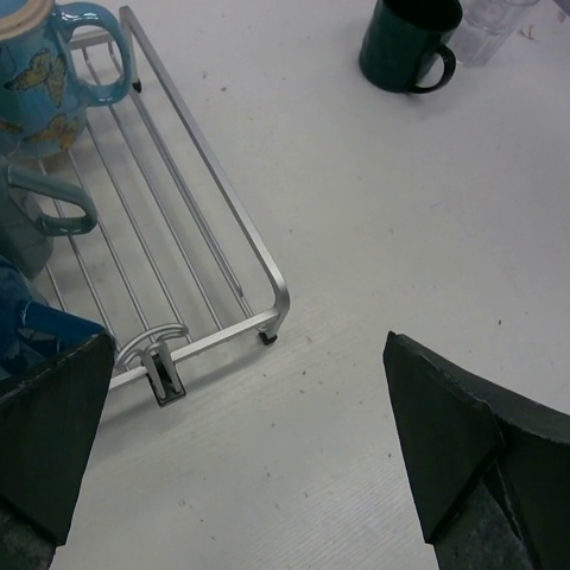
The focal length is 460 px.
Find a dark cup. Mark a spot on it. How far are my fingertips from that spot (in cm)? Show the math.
Where the fingertips would meet: pixel (244, 365), depth ~ 14.8 cm
Dark cup: pixel (409, 30), depth ~ 45.5 cm
Ahead = object depth - fingertip depth = 45.5 - 14.8 = 30.7 cm
Right of the fingertips ~ 14.6 cm
Down from the fingertips ~ -28.1 cm
Straight-line distance = sqrt(ahead**2 + right**2 + down**2) = sqrt(30.7**2 + 14.6**2 + (-28.1)**2) = 44.1 cm
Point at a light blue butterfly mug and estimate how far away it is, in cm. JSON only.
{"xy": [2, 52], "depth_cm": 27.8}
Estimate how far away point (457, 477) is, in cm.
8.7
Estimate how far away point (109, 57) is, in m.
0.482
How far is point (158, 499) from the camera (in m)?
0.329
